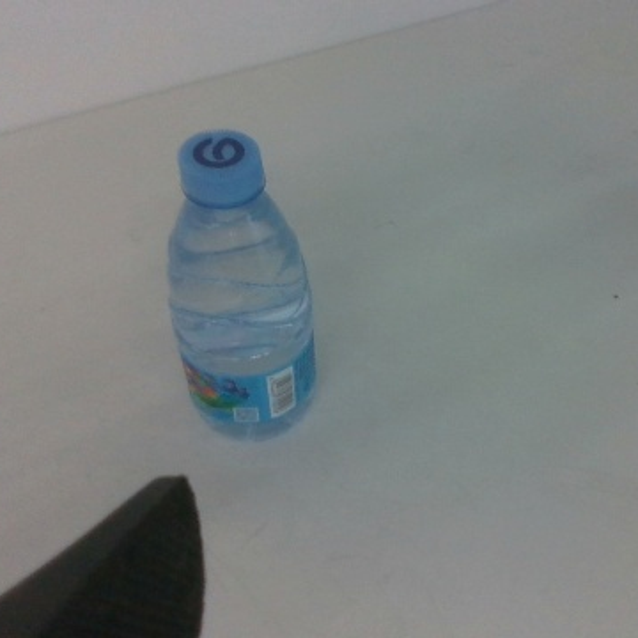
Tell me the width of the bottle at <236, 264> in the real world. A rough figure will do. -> 61 millimeters
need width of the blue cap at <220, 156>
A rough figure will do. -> 30 millimeters
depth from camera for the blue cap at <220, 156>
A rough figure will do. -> 317 millimeters
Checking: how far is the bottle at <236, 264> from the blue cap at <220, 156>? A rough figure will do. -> 47 millimeters
